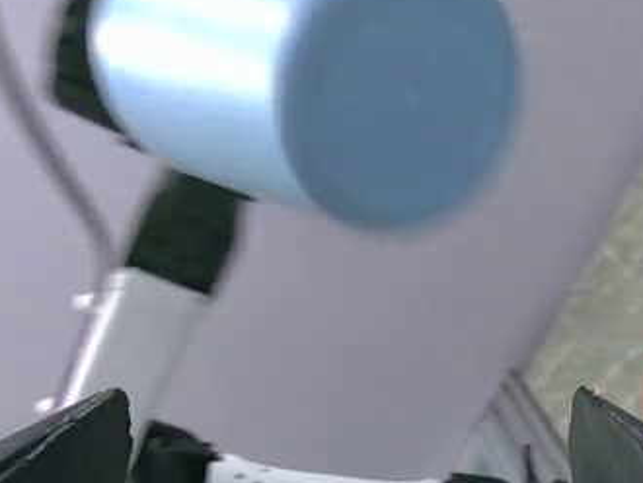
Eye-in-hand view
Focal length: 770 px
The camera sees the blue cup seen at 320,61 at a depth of 6.4 inches.
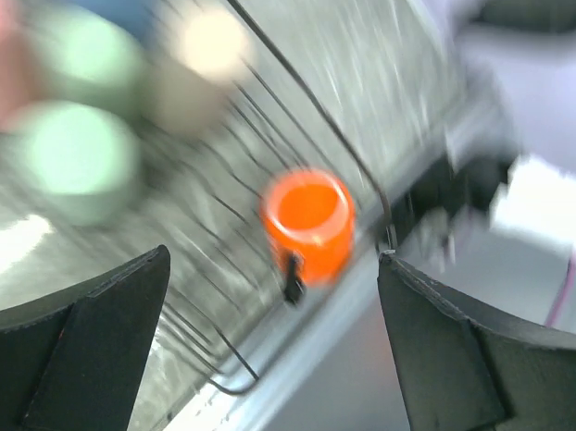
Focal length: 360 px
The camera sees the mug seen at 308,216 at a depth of 13.2 inches.
